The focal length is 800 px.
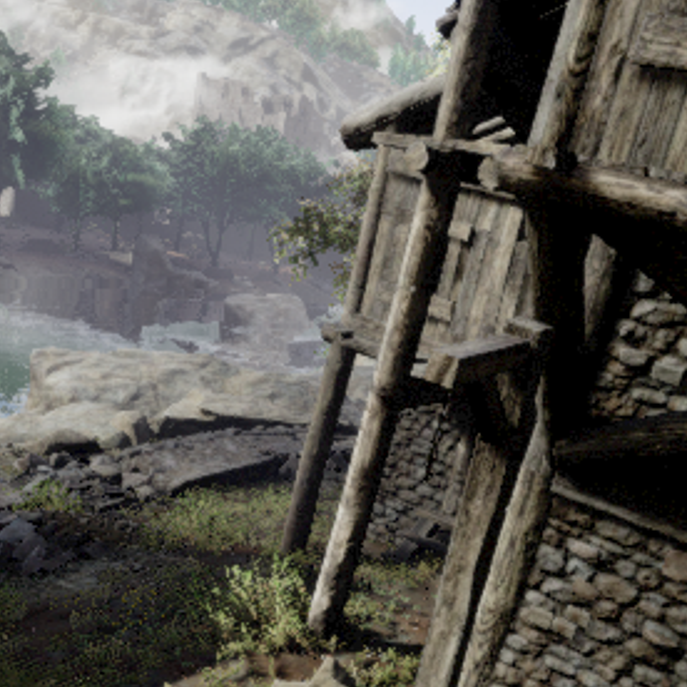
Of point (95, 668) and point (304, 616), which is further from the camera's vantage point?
point (304, 616)

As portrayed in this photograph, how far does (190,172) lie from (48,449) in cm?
4998

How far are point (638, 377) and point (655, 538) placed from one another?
1.58m

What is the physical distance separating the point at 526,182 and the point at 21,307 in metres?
42.9

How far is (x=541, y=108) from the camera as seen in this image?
583cm

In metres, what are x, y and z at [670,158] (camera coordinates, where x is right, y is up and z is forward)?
(2.20, 1.22, 5.31)

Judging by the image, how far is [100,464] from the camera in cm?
1861

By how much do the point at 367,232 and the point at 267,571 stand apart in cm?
555

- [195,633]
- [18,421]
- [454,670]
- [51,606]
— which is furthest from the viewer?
[18,421]

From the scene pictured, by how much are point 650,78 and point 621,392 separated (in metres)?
3.25

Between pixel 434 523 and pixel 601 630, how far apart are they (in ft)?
21.7

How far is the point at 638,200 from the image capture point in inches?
210

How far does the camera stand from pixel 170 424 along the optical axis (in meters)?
22.9

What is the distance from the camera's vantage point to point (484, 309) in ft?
37.5

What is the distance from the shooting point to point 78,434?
65.2 ft

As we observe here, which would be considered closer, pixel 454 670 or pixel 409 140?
pixel 454 670

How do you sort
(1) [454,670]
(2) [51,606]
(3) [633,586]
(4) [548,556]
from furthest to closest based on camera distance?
(2) [51,606] → (4) [548,556] → (3) [633,586] → (1) [454,670]

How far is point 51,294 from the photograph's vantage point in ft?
159

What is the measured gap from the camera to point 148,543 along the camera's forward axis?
44.8 ft

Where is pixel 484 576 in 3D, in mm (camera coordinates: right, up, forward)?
(1136, -1877, 6156)

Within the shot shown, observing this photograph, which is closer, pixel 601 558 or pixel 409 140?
pixel 601 558

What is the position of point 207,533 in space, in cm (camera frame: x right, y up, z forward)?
(-237, -344, 1410)

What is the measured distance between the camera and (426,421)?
48.0 ft
